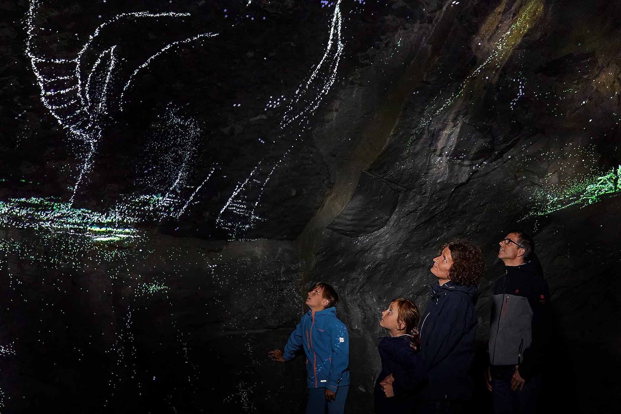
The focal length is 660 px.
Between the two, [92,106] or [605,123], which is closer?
[92,106]

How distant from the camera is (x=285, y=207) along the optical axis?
4731mm

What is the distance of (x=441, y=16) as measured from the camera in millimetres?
3852

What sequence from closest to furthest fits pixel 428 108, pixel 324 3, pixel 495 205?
1. pixel 324 3
2. pixel 428 108
3. pixel 495 205

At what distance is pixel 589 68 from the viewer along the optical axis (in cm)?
437

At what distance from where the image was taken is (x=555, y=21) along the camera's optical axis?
13.1 feet

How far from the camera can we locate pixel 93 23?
3.28 metres

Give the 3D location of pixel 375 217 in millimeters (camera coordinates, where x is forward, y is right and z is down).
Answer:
(4783, 473, 75)

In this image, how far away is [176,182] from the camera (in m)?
4.20

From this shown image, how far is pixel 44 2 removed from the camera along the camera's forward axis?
3148 millimetres

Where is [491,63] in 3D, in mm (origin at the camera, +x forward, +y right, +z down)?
(4159, 1166, -924)

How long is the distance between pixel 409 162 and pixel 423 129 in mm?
264

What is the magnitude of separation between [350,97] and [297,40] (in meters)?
0.59

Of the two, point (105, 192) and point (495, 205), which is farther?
point (495, 205)

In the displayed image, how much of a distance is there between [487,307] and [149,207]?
3196 mm

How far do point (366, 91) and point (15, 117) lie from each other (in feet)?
6.51

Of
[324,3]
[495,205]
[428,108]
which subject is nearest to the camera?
[324,3]

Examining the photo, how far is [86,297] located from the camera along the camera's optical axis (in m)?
4.10

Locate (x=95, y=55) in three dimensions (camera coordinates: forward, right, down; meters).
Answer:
(3.42, -1.09, -0.77)

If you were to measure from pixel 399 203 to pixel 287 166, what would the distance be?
0.93 m

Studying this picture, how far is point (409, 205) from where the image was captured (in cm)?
486

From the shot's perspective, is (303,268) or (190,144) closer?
(190,144)

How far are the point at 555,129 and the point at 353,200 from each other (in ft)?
5.23
